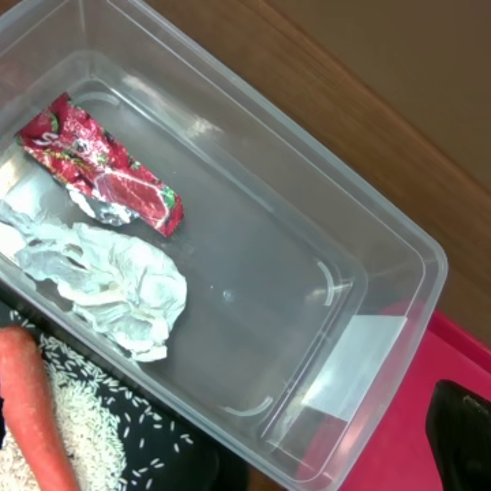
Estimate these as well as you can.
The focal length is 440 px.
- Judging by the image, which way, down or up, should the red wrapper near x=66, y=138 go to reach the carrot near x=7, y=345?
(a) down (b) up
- a
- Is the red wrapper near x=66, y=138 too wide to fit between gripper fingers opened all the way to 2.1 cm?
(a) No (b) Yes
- b
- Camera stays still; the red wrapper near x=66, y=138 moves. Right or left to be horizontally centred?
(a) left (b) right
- b
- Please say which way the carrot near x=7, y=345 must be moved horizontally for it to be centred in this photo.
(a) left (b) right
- b
